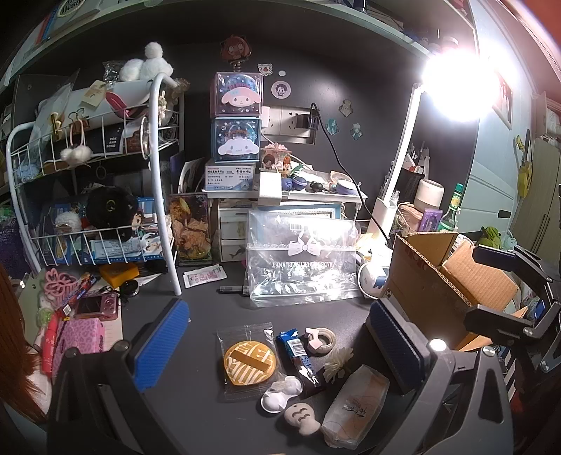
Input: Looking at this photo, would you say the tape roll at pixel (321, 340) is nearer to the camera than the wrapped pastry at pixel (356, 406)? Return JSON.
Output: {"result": false}
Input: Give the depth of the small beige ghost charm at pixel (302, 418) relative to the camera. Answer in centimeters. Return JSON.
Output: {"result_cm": 17.6}
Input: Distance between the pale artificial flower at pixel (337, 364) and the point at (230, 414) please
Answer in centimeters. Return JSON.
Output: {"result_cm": 15.1}
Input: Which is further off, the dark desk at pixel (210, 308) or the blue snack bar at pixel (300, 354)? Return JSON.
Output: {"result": "dark desk"}
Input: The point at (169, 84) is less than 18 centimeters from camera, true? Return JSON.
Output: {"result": false}
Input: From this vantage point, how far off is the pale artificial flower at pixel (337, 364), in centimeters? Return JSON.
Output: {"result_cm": 23.2}
